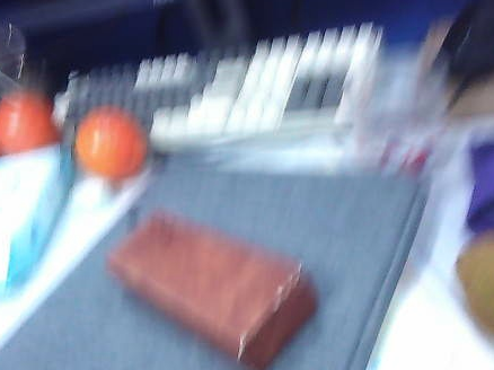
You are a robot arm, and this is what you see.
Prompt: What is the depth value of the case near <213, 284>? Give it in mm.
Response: 325 mm

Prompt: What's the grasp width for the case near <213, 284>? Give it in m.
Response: 0.067 m

